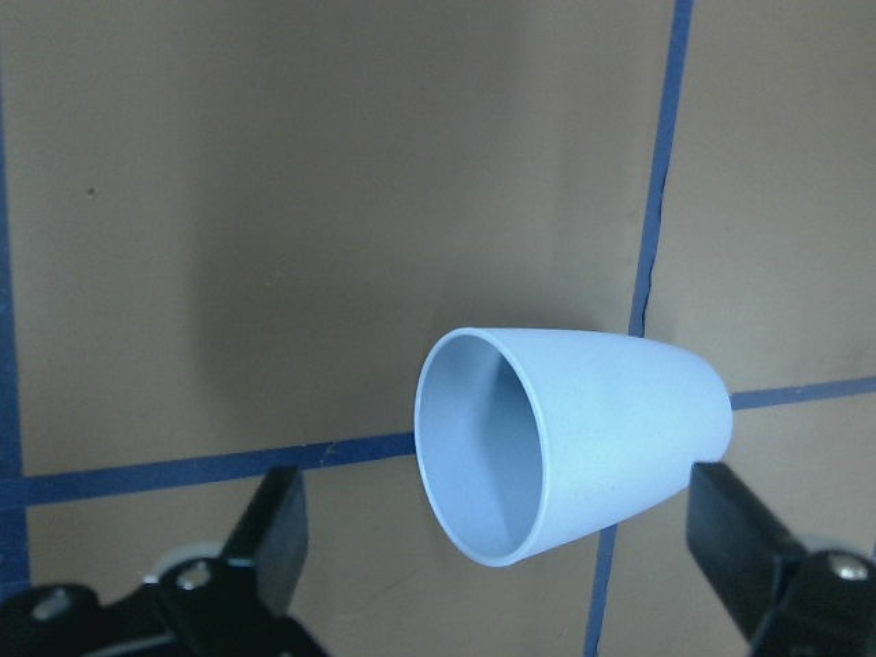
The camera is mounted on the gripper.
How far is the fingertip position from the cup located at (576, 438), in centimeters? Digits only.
4.0
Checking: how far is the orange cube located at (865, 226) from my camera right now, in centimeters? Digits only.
not visible
